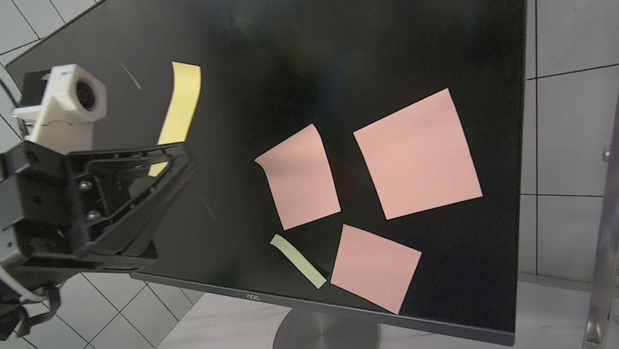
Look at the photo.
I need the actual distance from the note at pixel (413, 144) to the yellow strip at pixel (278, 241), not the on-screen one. 0.189 meters
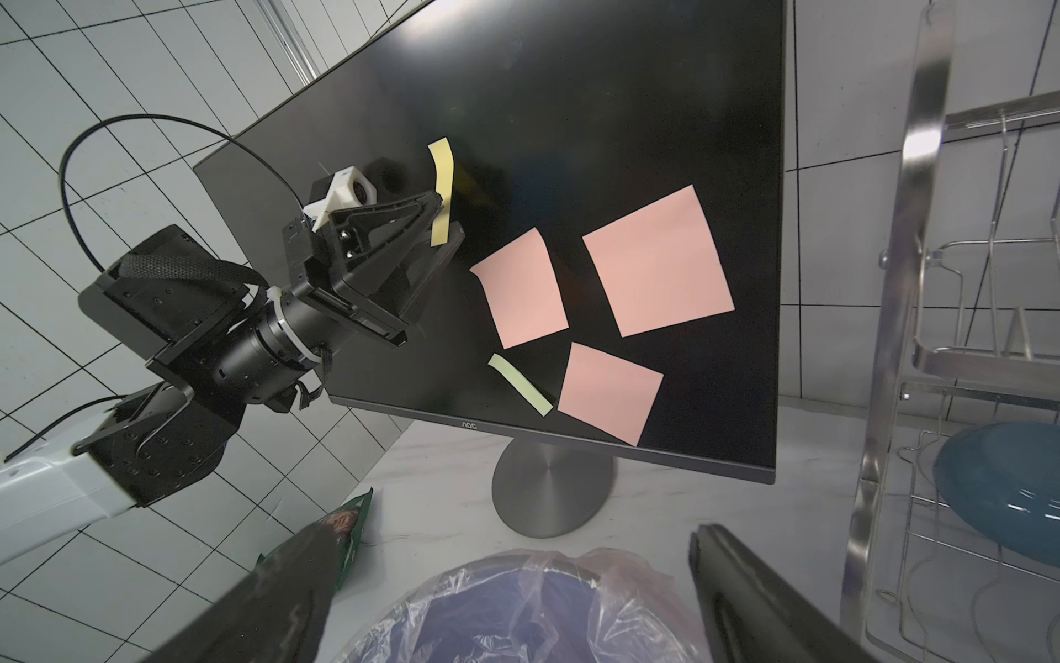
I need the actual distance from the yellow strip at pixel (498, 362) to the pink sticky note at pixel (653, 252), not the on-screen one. 0.186 meters
